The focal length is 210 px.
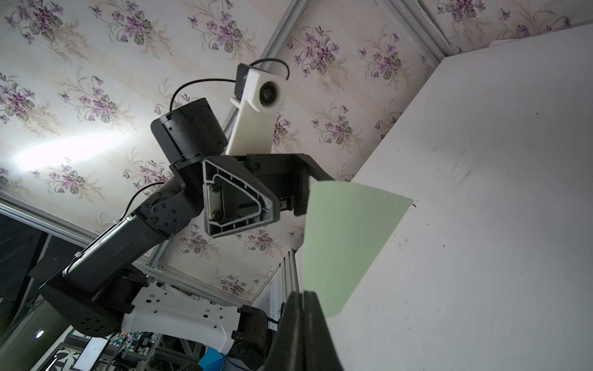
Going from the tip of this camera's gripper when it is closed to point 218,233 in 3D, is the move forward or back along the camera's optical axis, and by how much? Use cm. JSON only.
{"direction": "forward", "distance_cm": 8.6}

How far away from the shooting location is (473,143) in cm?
36.1

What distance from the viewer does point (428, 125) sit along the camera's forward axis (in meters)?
0.48

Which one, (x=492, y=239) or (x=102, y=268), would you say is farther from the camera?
(x=102, y=268)

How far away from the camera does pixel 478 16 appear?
1.479 feet

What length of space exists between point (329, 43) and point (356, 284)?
614 millimetres

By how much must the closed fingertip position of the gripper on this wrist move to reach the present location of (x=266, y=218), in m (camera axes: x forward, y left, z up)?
(0.065, 0.025, 0.026)

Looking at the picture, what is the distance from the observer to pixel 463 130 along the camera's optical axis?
391 millimetres

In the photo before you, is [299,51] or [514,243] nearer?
[514,243]

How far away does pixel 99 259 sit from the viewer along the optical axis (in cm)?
30.7

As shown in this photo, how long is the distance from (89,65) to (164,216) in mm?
519

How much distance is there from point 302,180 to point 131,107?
23.18 inches

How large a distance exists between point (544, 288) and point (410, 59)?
1.943ft

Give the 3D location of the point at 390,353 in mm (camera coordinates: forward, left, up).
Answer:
(300, -133, -228)

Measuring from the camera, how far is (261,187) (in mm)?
161

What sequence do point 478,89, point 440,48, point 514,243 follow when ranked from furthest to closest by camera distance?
point 440,48
point 478,89
point 514,243

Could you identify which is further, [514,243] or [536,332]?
[514,243]

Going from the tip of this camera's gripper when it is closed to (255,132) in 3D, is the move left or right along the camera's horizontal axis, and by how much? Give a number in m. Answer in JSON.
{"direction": "left", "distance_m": 0.044}

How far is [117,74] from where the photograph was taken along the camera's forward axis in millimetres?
530

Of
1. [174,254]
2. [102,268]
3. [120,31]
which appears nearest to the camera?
[102,268]

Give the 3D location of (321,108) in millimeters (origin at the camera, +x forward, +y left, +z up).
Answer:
(622, -70, 210)

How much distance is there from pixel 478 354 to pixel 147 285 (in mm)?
504

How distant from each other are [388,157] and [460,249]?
29.7 centimetres

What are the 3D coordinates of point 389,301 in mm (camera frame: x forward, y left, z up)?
(342, -149, -180)

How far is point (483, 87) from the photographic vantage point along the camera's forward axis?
403 mm

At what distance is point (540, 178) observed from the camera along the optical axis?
258 mm

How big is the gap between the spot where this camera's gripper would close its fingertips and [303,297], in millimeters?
11
